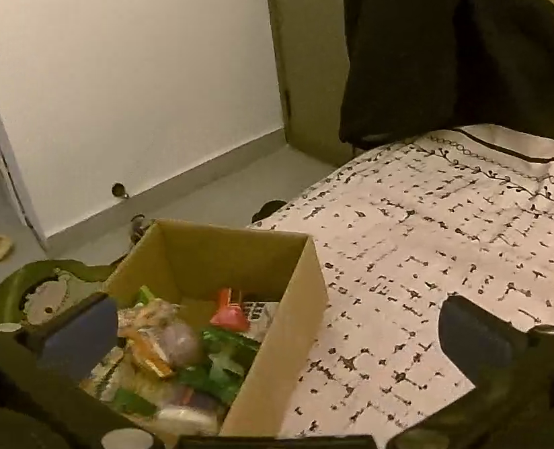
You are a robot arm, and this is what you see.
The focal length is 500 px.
[request] Let me know whether the spot at pixel x=10, y=385 is farther from the camera than 5.4 inches. (yes/no)
[reply] no
[request] i need the depth for the spot at pixel x=427, y=154
[reply] Roughly 25.8 inches from the viewpoint.
[request] Taking the spot at pixel x=318, y=349 as the reference, how far behind it is the spot at pixel x=236, y=106 in depth?
[reply] About 47.9 inches.
[request] I'm trying to tell which is farther from the camera, the spot at pixel x=180, y=92 or the spot at pixel x=267, y=374.
[reply] The spot at pixel x=180, y=92 is further.
[request] For this image, determine the depth of the spot at pixel x=321, y=68.
[reply] Somewhere near 60.2 inches.
[request] I need the actual distance from the spot at pixel x=321, y=68 to the spot at pixel x=10, y=385, not the on-screen one.
[reply] Close to 61.3 inches.
